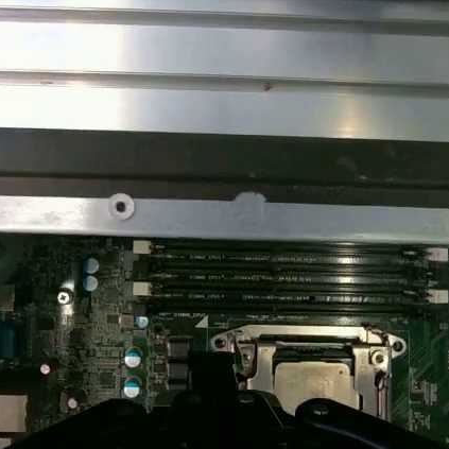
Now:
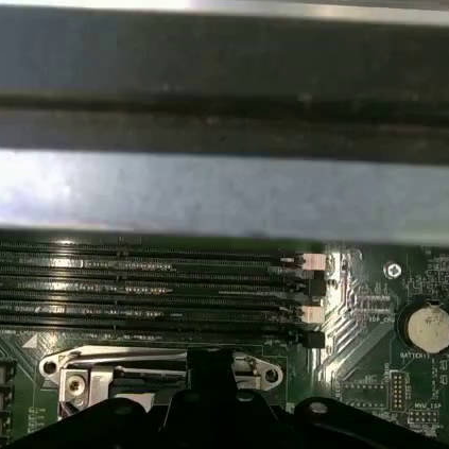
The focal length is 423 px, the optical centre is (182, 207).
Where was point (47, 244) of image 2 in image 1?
[214, 243]
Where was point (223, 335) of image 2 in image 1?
[360, 314]
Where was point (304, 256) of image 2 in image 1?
[429, 249]
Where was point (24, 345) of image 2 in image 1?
[197, 325]
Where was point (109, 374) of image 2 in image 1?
[272, 347]
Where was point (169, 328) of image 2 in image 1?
[316, 309]
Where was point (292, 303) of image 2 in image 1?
[415, 287]
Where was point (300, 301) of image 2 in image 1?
[425, 286]
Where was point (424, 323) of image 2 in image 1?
out of view
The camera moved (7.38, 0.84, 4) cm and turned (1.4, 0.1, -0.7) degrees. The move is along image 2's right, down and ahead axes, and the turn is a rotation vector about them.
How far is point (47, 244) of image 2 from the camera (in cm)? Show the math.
Match in image 1: (214, 243)
Lens distortion: small
Without the rotation = (214, 243) rotated by (-1.4, -0.1, 0.7) degrees = (213, 254)
Disparity in x = 213 - 47 = 166 px
Pixels from centre = 213 - 182 = 31 px
Depth = (focal length · move right - pixels from centre · move ahead) / disparity = (423 · 7.38 - 31 · 4) / 166 = (3121.74 - 124) / 166 = 2997.74 / 166 = 18.1 cm
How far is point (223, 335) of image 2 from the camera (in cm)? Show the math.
Match in image 1: (360, 314)
Lens distortion: small
Without the rotation = (360, 314) rotated by (-1.4, -0.1, 0.7) degrees = (359, 327)
Disparity in x = 359 - 223 = 136 px
Pixels from centre = 359 - 182 = 177 px
Depth = (focal length · move right - pixels from centre · move ahead) / disparity = (423 · 7.38 - 177 · 4) / 136 = (3121.74 - 708) / 136 = 2413.74 / 136 = 17.7 cm
